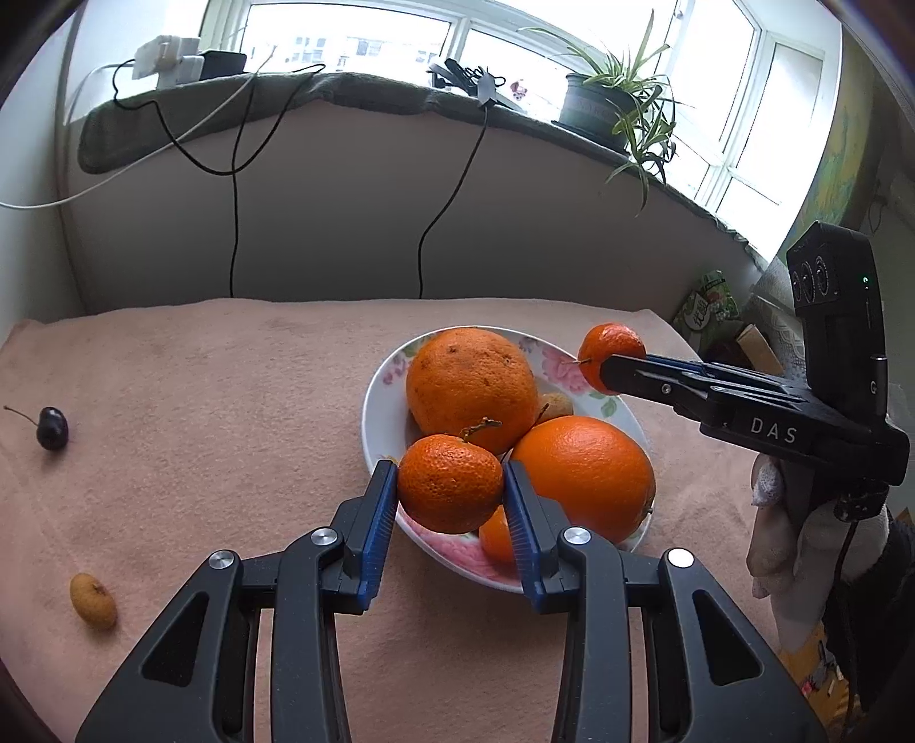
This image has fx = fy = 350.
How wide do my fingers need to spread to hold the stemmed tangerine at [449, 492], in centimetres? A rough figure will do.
Something like 3cm.
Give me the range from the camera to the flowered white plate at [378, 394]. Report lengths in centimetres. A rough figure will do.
That's 18cm.
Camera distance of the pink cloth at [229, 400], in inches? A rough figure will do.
7in from the camera.
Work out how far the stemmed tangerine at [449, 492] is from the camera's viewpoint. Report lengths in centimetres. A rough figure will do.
10cm, roughly.
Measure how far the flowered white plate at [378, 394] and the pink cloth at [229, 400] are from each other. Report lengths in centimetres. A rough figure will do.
About 10cm, straight-line.
